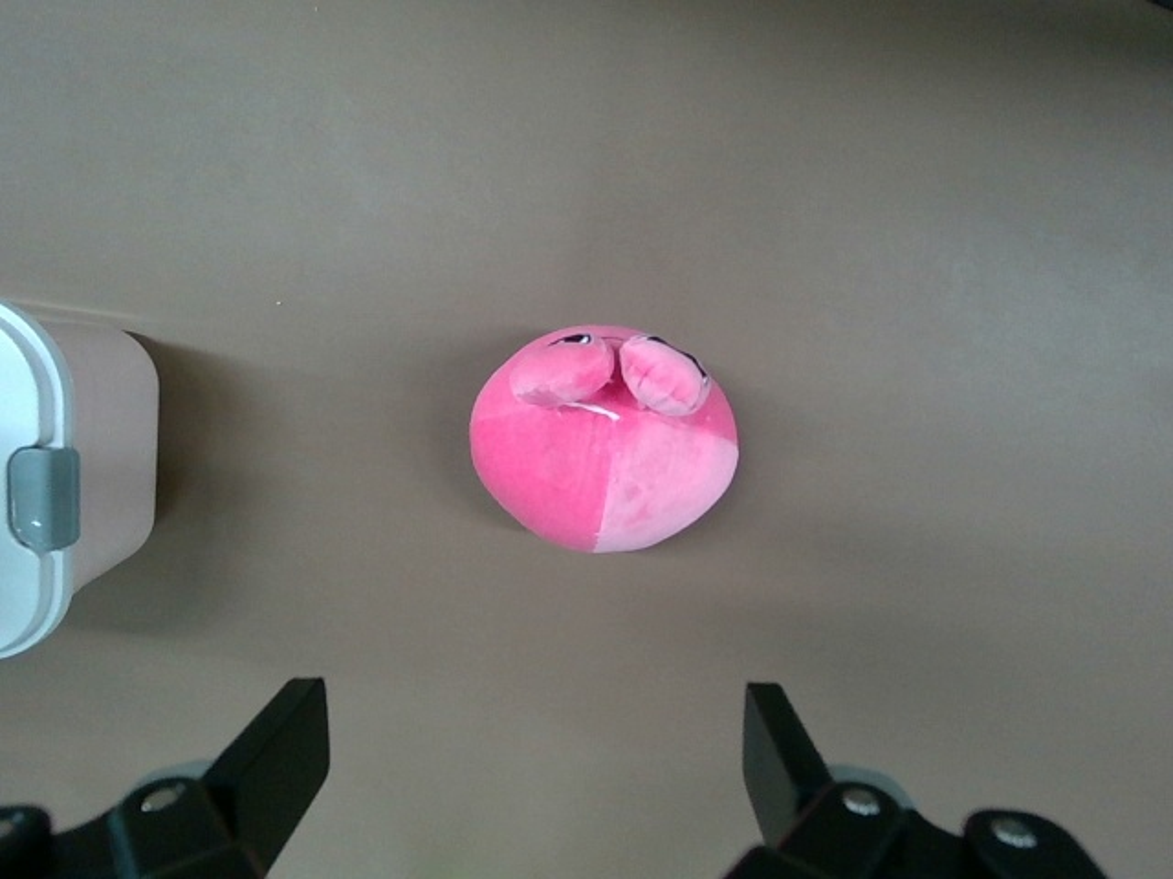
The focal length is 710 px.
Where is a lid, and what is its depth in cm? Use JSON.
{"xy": [39, 462], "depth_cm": 41.6}
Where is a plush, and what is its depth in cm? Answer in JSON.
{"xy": [600, 431], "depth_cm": 42.3}
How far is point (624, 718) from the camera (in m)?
0.605
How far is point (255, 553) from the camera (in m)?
0.589
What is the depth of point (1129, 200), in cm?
52.8
